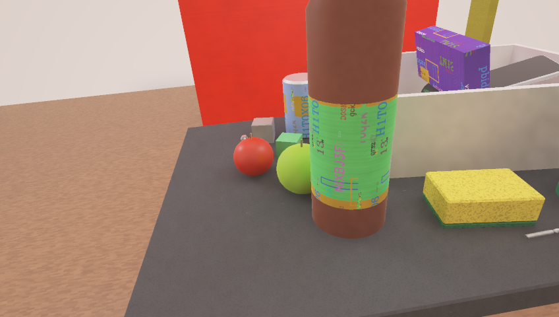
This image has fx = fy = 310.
In this picture, how far from the camera is the cube at (x=264, y=129) in inches?
It's roughly 22.7 inches from the lens.

Compute the depth of the sponge at (x=481, y=199) in camera coordinates. Give it in inches.
Roughly 13.2 inches from the viewpoint.

quick check: point (x=533, y=109) or the box at (x=452, y=60) closer to cam?
Point (x=533, y=109), I think.

which one closer to camera, point (x=243, y=167) or point (x=354, y=156)?
It's point (x=354, y=156).

Please tell me whether point (x=248, y=177) or point (x=25, y=211) is farther from the camera.
Farther: point (x=25, y=211)

When you look at this picture and think about how far things are from the camera, which would you say is nearer, point (x=362, y=161) or point (x=105, y=183)?
It's point (x=362, y=161).

What is the Euclidean distance between the sponge at (x=481, y=199) and the box at (x=452, y=60) in inches?
Estimated: 9.9 inches.

